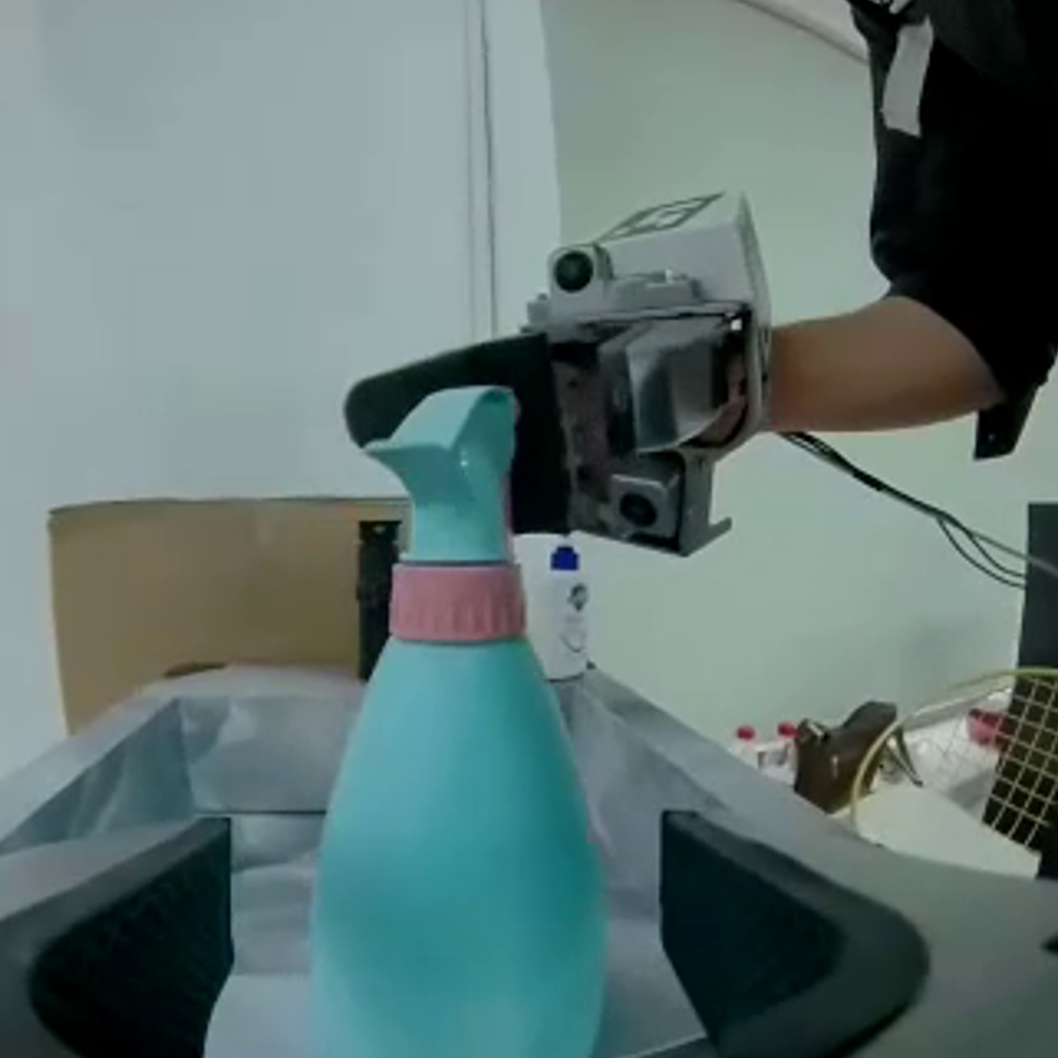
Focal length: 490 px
**Is the width of the pink collar at (466,608) above 3.8 cm?**
No

**From the image, estimate how long the pink collar at (466,608) really is. (in cm) No need to be exact. Tell me briefly.**
It comes to about 3 cm.

**Tell me how far into the scene the teal spray bottle at (459,855) sits, measured from the camera. (in cm) No need to be exact. Tell me briefly.**
Looks like 11 cm.

